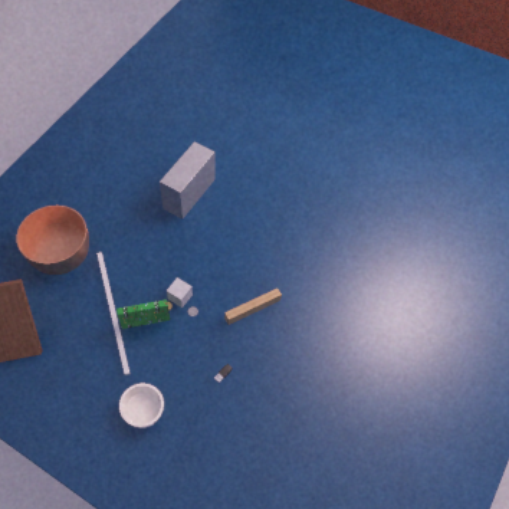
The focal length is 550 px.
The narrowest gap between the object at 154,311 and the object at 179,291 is 2.5cm.
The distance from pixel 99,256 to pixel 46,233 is 12.5cm.
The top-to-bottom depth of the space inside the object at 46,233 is 4.8cm.
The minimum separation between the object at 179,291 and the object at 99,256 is 10.1cm.
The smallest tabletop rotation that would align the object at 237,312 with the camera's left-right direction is 29°.
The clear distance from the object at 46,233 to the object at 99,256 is 1.8cm.
